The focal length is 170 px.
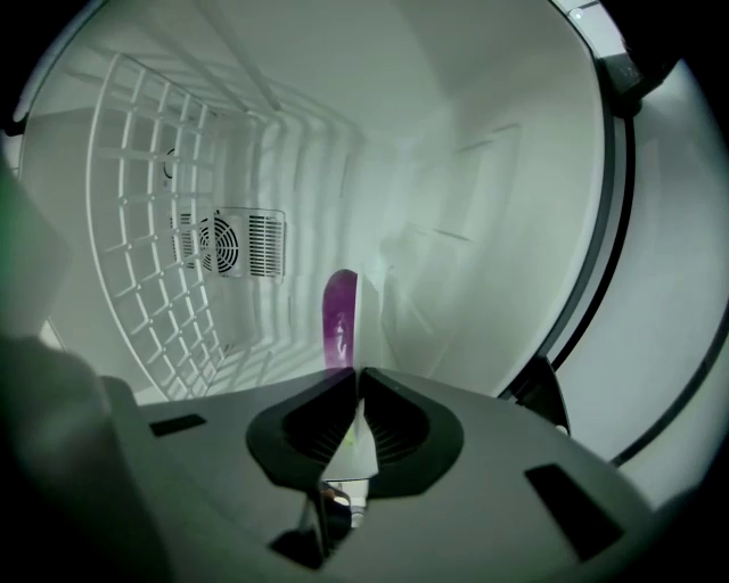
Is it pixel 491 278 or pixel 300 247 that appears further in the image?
pixel 300 247

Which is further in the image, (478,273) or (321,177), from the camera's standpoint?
(321,177)

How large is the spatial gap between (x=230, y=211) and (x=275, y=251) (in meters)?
0.09

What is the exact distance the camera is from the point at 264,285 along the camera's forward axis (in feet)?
0.81

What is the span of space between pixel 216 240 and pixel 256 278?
0.08 m

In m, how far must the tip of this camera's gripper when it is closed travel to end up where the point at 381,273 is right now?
0.16

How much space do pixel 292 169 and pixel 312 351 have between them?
0.29 m

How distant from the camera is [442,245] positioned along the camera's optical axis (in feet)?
0.41

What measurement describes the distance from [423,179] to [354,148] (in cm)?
9.8

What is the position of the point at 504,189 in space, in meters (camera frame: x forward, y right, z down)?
(0.069, 0.075, -0.052)

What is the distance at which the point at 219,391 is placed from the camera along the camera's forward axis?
0.600 ft

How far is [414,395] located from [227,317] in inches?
12.46

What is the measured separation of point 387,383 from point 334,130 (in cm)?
26.3

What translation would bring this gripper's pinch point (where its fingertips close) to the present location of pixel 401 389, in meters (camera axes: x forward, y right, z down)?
(-0.029, 0.026, -0.002)

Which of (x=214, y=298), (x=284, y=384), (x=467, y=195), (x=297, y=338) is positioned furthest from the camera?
(x=297, y=338)

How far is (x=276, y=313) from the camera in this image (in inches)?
10.66

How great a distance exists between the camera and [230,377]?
0.21 m

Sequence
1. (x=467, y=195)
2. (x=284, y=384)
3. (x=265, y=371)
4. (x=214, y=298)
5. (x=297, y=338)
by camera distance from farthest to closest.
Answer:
(x=297, y=338)
(x=265, y=371)
(x=214, y=298)
(x=467, y=195)
(x=284, y=384)

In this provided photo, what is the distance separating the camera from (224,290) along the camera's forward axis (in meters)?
0.24

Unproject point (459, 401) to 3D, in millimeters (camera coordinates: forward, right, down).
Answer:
(64, 44, 52)

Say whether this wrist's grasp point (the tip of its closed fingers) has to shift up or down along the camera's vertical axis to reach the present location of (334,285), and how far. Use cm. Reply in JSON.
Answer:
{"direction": "up", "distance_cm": 5.6}

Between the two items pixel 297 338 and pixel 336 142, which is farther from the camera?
pixel 297 338

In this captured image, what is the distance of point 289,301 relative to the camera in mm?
265

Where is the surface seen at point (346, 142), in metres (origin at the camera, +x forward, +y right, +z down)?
(0.177, -0.020, -0.181)

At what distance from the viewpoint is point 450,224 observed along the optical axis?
11.6cm

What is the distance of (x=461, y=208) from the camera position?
0.341 feet

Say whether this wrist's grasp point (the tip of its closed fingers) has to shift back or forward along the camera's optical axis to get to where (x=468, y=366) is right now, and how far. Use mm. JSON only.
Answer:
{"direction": "back", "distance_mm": 21}
